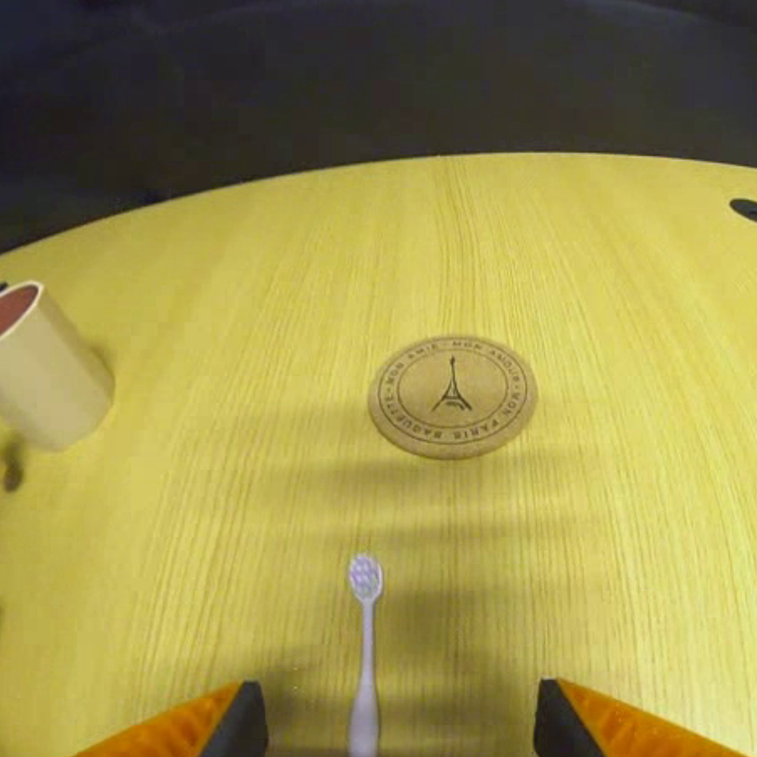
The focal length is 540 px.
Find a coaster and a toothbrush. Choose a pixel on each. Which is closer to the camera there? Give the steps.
Coaster: pixel (450, 398), depth ≈ 29.0 cm
Toothbrush: pixel (368, 579), depth ≈ 23.1 cm
Depths: 23.1 < 29.0
Closer: toothbrush
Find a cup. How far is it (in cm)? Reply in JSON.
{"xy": [26, 361], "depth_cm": 25.9}
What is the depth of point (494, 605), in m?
0.214
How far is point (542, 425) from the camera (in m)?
0.267
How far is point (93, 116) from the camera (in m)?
0.386
